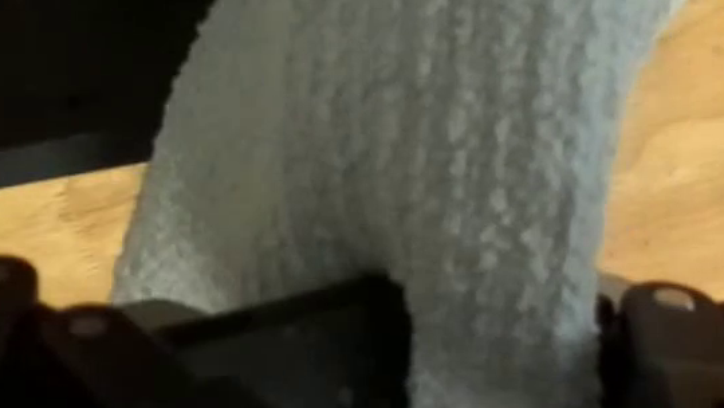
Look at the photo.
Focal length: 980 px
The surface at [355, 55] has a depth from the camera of 5.0 in.
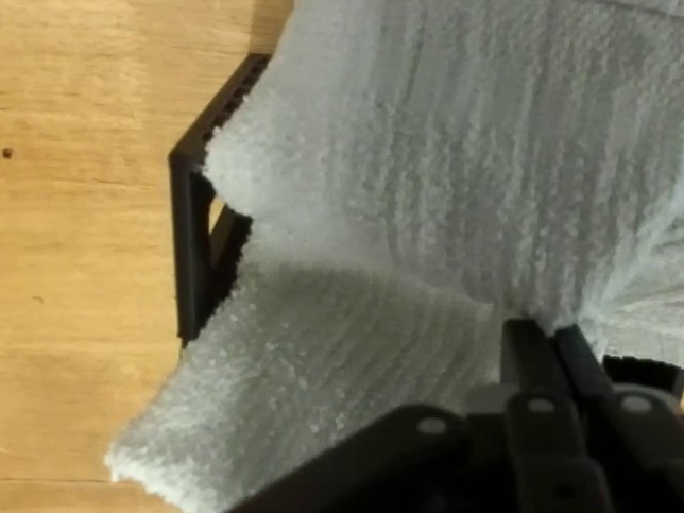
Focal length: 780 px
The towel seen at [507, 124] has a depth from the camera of 6.5 in.
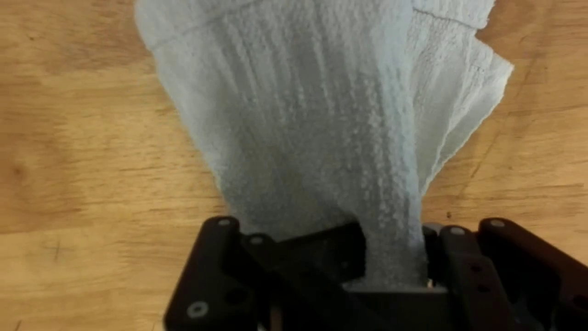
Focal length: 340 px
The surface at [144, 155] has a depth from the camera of 6.7 in.
